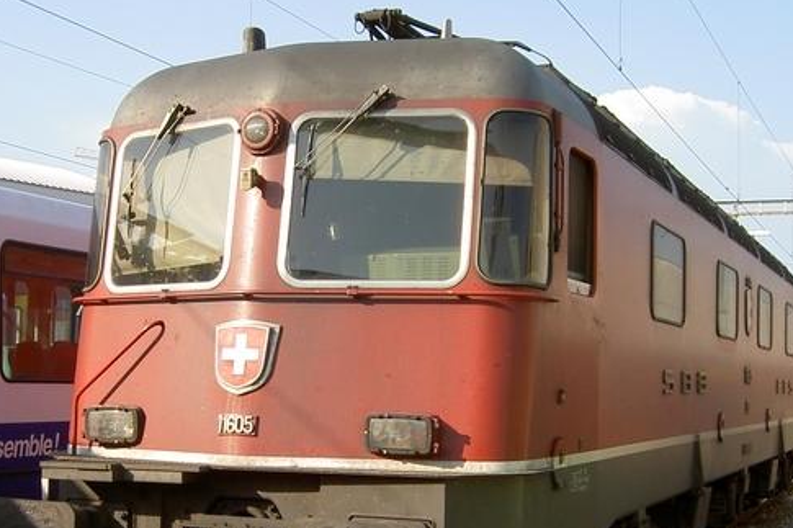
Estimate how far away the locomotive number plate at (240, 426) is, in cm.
650.1
